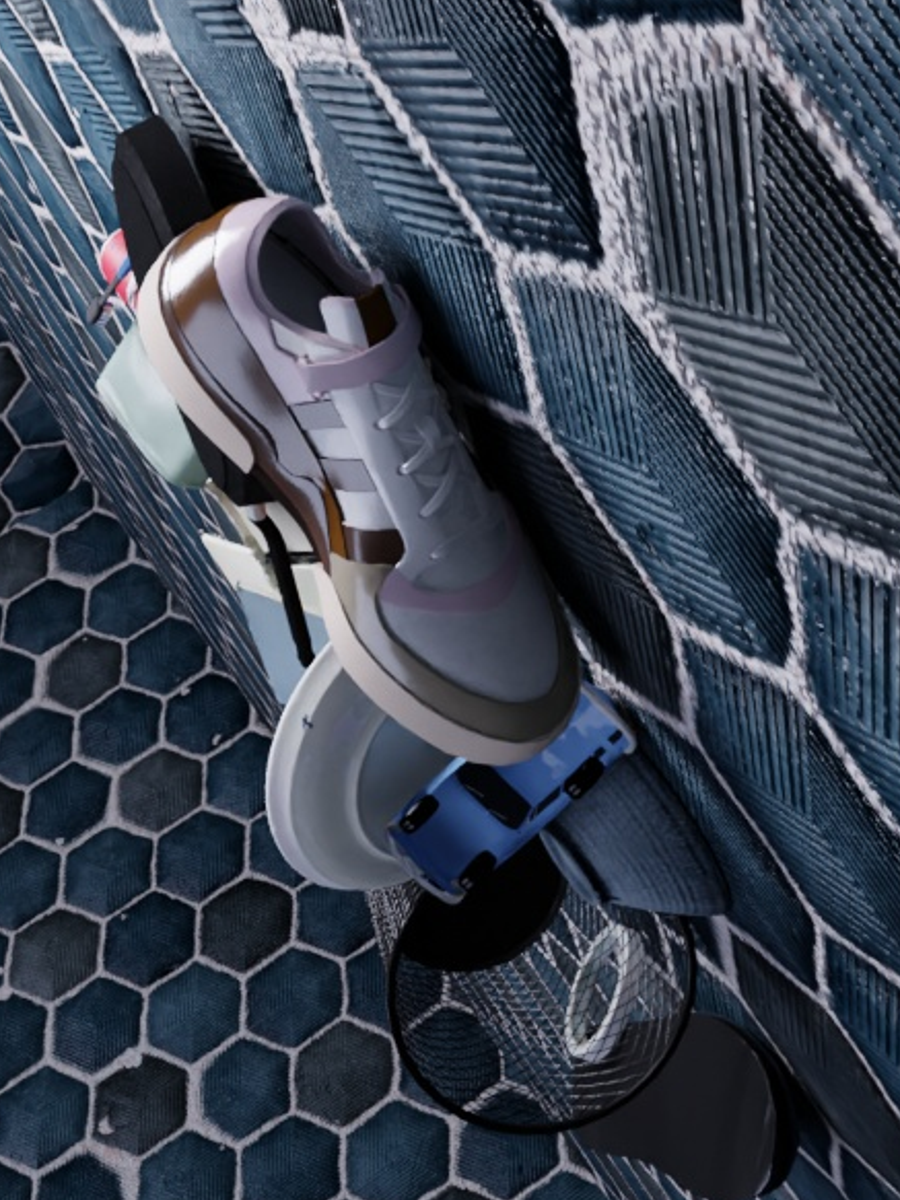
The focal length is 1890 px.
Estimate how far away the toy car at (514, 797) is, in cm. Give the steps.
Edges: (411, 869), (611, 704)
True span across the view ≈ 13.4 cm
Apparent span = sqrt((611 - 411)^2 + (869 - 704)^2) = 259 px
Distance from the camera = focal length * true span / apparent span = 1890 * 13.4 / 259 = 97.8 cm
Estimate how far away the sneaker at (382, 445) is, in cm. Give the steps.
Edges: (203, 220), (542, 748)
True span across the view ≈ 28.4 cm
Apparent span = sqrt((542 - 203)^2 + (748 - 220)^2) = 627 px
Distance from the camera = focal length * true span / apparent span = 1890 * 28.4 / 627 = 85.6 cm
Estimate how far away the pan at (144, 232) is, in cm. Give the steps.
Edges: (189, 150), (298, 661)
True span across the view ≈ 30.4 cm
Apparent span = sqrt((298 - 189)^2 + (661 - 150)^2) = 522 px
Distance from the camera = focal length * true span / apparent span = 1890 * 30.4 / 522 = 110.1 cm
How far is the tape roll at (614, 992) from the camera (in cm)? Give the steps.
Edges: (625, 926), (578, 1061)
True span across the view ≈ 9.7 cm
Apparent span = sqrt((625 - 578)^2 + (1061 - 926)^2) = 143 px
Distance from the camera = focal length * true span / apparent span = 1890 * 9.7 / 143 = 128.2 cm
